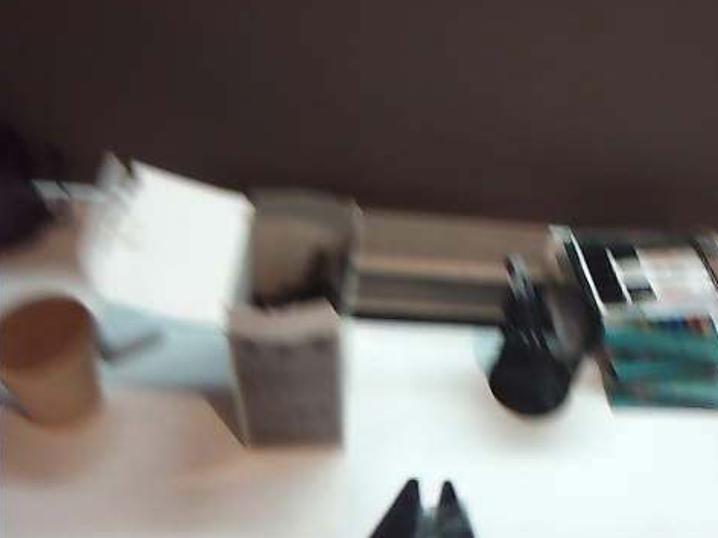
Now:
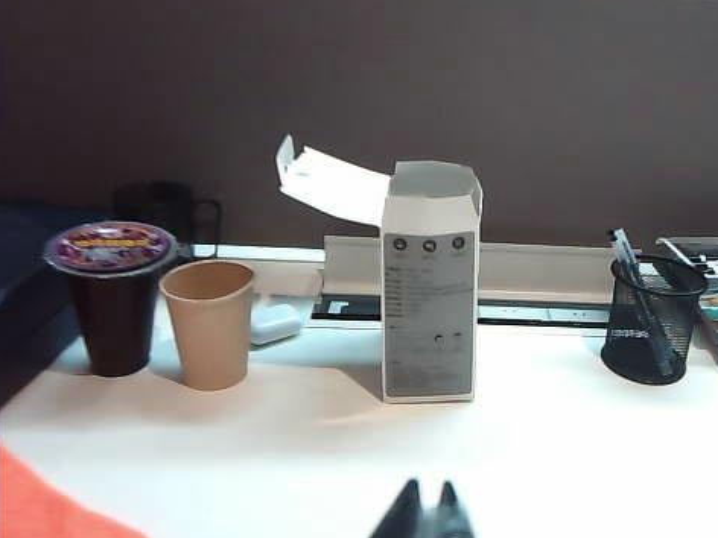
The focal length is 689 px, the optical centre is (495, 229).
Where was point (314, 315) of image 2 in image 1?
hidden
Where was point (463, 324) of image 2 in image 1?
[328, 398]
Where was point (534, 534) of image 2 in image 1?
out of view
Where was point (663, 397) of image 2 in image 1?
[541, 439]
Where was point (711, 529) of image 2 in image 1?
out of view
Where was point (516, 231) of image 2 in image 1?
[421, 200]
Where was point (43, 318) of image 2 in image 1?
out of view
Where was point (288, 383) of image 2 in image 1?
[146, 420]
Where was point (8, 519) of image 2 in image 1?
out of view
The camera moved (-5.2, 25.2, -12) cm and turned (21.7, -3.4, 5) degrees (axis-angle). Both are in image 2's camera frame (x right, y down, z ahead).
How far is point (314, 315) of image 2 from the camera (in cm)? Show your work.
Same point in image 1: hidden, so can't triangulate
Estimated depth ≈ 72.5 cm
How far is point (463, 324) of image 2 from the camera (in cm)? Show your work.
Same point in image 1: (328, 398)
Lens distortion: small
Corrected for the turn = (328, 398) rotated by (-21.7, 3.4, -5) degrees = (374, 731)
Parallax in y = 731 − 324 = 407 px
Pixels from centre = 731 − 229 = 502 px
Depth = (focal length × move down − pixels from centre × move ahead) ÷ parallax = (689 × 25.2 − 502 × (-12)) ÷ 407 = (17362.8 − (-6024)) ÷ 407 = 23386.8 ÷ 407 = 57.5 cm
